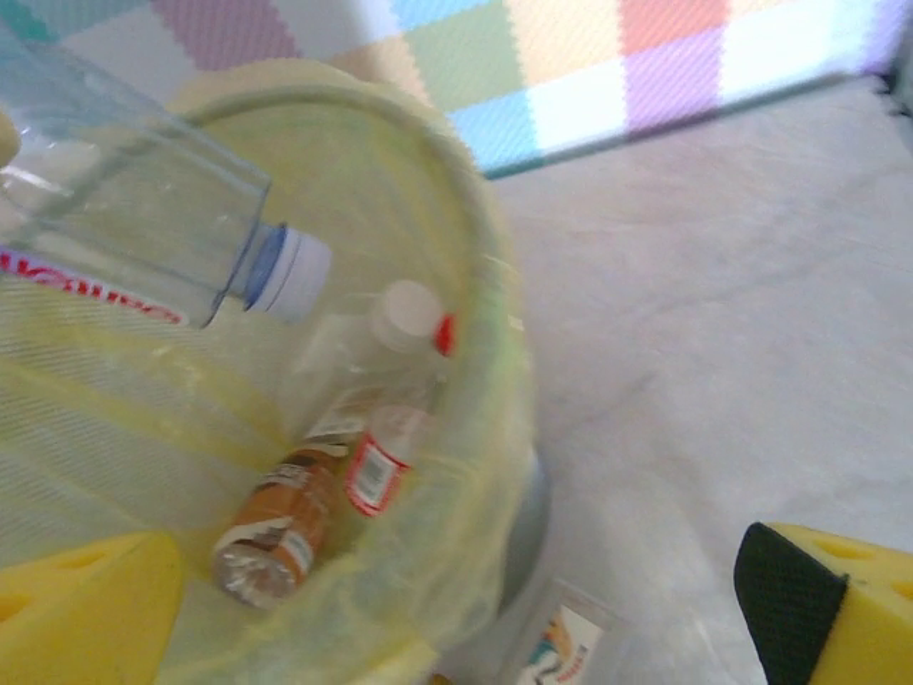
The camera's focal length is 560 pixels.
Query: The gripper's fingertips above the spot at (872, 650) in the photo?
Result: Yes.
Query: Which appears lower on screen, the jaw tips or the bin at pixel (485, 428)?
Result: The jaw tips.
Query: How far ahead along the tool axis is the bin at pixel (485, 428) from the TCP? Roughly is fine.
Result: 0.06 metres.
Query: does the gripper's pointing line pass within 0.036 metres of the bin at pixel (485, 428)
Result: Yes.
